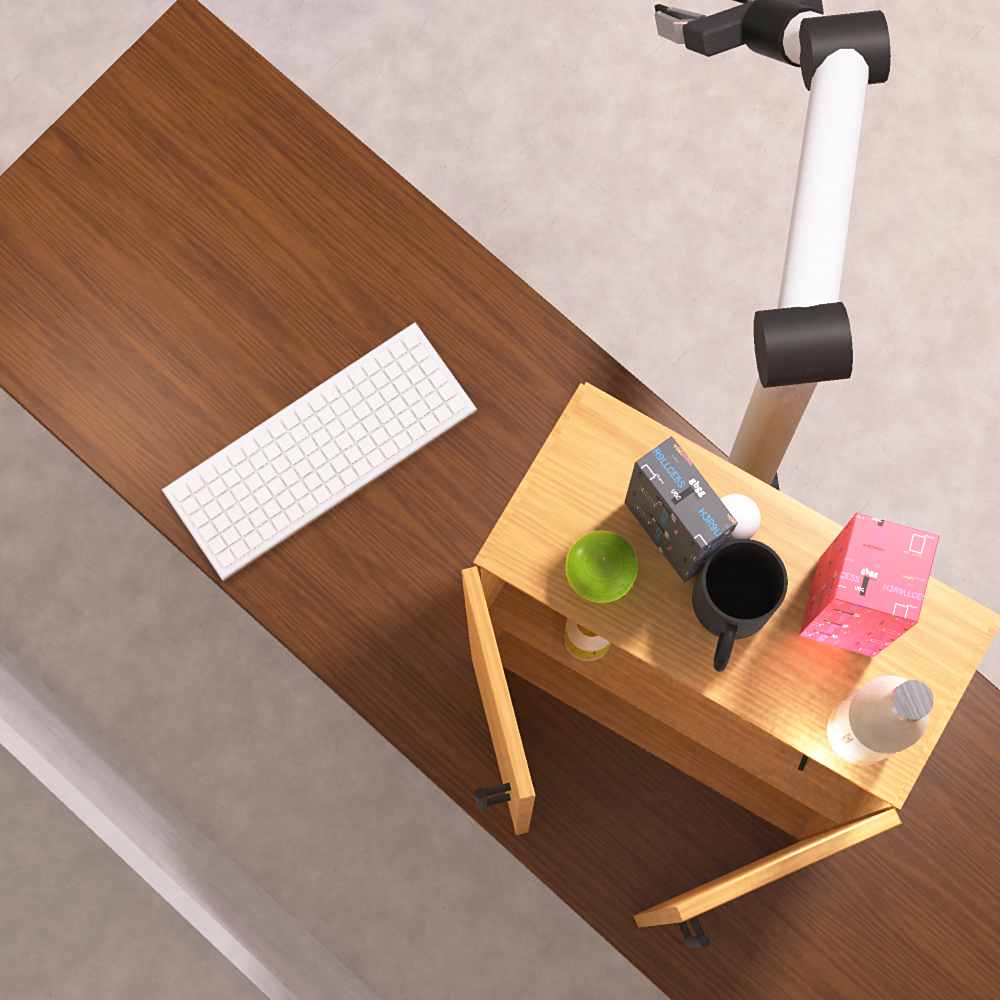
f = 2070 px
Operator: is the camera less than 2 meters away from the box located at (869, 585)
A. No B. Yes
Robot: B
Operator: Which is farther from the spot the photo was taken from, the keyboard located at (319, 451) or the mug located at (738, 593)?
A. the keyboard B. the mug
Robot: A
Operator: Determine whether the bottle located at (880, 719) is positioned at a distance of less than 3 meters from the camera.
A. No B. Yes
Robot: B
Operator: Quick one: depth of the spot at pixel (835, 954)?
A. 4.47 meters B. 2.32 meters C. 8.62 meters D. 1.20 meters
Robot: B
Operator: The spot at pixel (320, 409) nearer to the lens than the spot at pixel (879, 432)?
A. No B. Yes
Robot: B
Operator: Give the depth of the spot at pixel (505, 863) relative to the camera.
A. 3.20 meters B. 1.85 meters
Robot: A
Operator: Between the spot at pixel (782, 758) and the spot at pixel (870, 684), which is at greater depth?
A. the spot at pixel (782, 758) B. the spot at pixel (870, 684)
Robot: A
